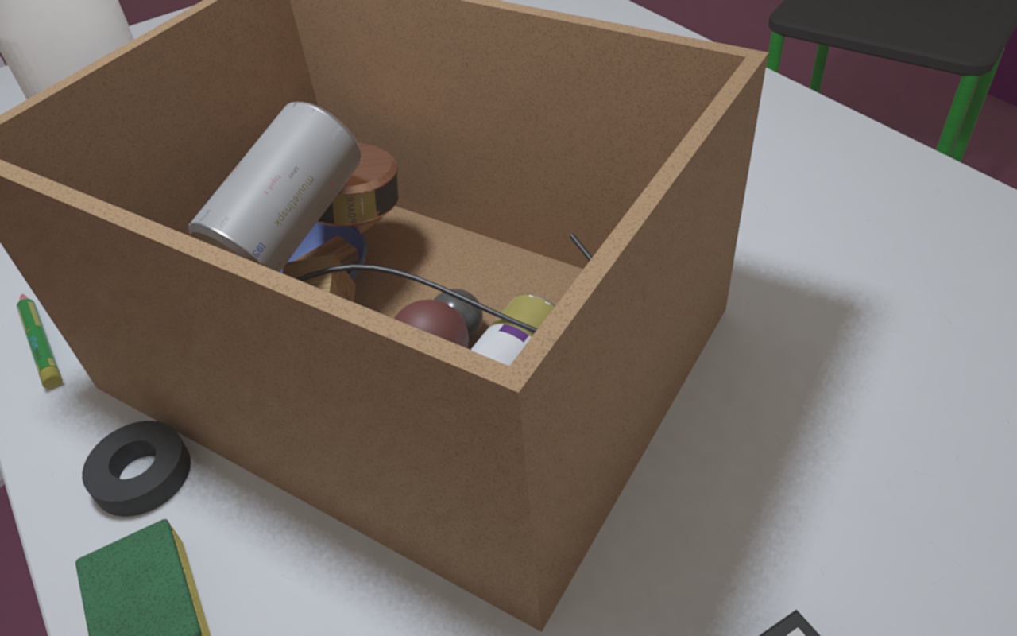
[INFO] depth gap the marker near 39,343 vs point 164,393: 10 cm
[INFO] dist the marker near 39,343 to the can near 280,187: 27 cm
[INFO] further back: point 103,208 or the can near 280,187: the can near 280,187
